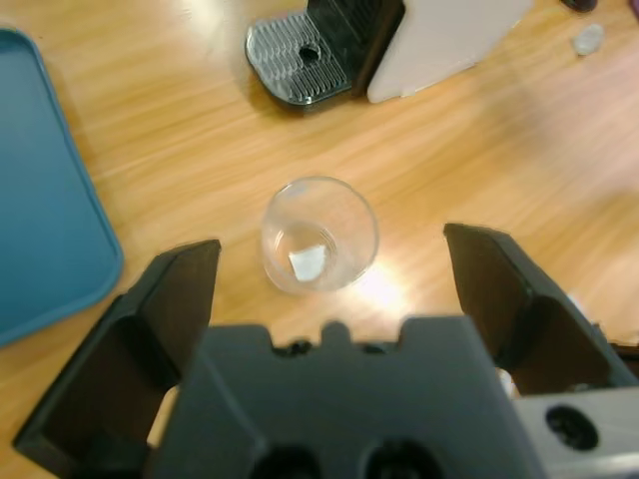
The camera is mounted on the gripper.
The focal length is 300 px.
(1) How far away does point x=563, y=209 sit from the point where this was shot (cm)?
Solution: 33.7 centimetres.
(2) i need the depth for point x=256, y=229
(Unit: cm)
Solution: 24.7 centimetres.
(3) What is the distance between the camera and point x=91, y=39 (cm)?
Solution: 24.0 centimetres.
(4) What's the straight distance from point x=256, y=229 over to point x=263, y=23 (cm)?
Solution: 18.0 centimetres.
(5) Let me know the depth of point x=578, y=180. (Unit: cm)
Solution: 35.3 centimetres.
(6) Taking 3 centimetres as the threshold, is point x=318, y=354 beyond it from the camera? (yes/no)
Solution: Yes.
